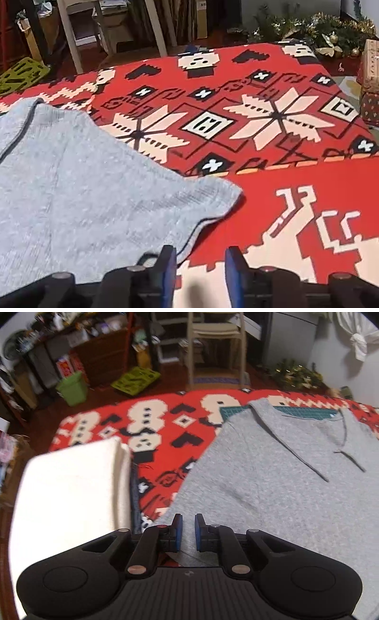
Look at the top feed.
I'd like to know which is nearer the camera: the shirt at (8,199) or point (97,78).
The shirt at (8,199).
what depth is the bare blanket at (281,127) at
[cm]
28.7 cm.
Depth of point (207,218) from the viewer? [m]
0.218 m.
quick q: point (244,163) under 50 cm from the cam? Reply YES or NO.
YES.
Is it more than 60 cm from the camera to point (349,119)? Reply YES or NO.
NO.
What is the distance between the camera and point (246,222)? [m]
0.220 m.
